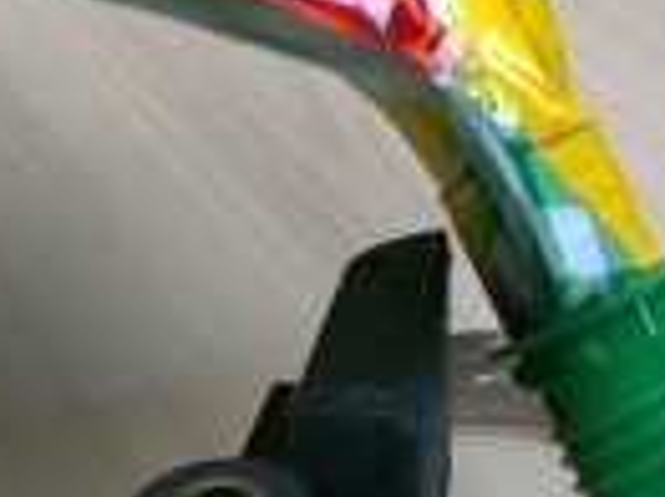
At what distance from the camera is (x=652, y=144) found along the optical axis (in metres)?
0.381

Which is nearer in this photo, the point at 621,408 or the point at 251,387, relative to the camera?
the point at 621,408

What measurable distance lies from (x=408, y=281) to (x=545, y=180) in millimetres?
15

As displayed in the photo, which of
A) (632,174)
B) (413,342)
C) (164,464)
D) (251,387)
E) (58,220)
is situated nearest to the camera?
(413,342)

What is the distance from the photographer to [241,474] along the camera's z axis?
7.5 cm

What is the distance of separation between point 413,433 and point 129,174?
237mm

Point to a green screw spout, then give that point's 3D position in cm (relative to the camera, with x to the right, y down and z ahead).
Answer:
(626,393), at (2.4, 1.2, 8.8)

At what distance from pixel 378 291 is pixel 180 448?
0.503ft

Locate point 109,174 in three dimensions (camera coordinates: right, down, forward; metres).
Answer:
(-0.056, -0.019, 0.301)

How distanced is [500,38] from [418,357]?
0.029 meters

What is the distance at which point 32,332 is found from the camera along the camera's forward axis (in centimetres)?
25.5

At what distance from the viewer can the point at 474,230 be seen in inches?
3.76

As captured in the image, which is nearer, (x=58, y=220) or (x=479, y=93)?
(x=479, y=93)

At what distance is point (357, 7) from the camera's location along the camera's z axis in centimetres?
8.7

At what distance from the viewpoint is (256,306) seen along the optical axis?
0.904ft

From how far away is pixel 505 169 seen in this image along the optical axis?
0.090 metres

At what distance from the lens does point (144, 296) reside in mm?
270

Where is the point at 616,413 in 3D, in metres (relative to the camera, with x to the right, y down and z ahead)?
(0.024, 0.014, 0.089)
